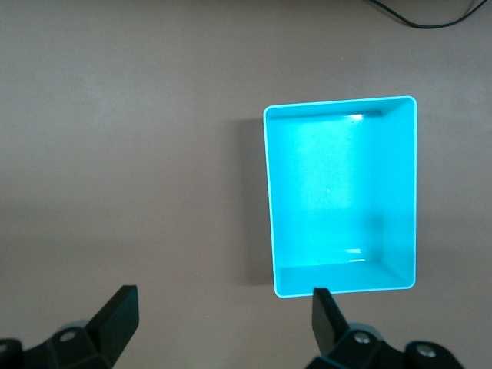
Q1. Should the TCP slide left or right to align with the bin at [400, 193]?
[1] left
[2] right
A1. 2

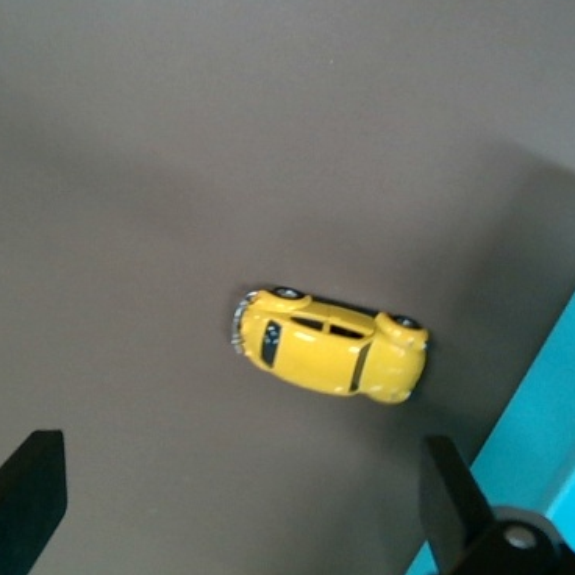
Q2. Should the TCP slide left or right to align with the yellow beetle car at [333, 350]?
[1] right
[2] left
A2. 1

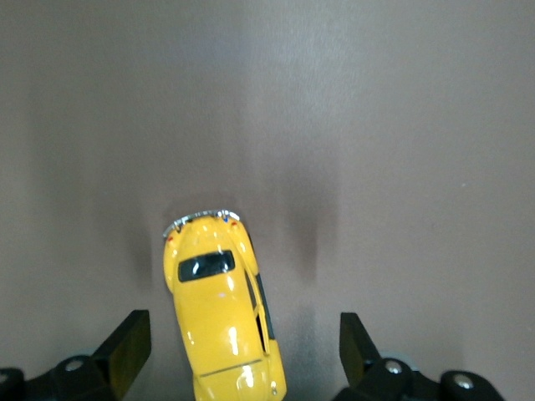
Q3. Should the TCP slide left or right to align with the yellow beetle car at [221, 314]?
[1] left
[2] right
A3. 1

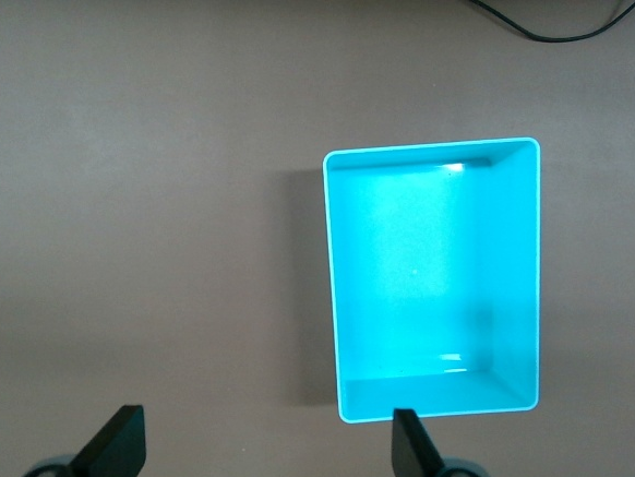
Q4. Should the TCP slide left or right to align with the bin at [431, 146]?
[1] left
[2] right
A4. 2

